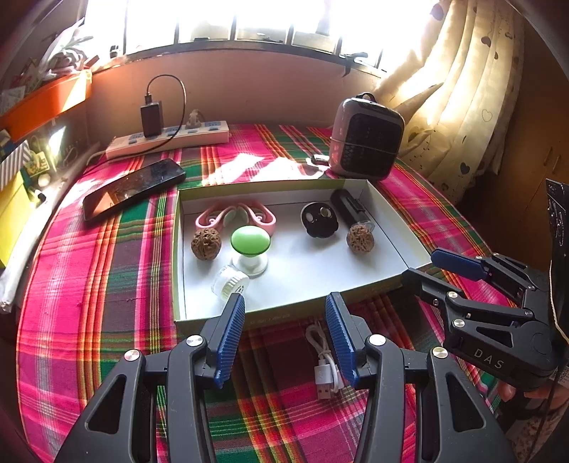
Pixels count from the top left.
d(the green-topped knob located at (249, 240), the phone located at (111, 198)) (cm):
21.3
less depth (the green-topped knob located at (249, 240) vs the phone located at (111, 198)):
green-topped knob
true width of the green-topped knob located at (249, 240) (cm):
3.3
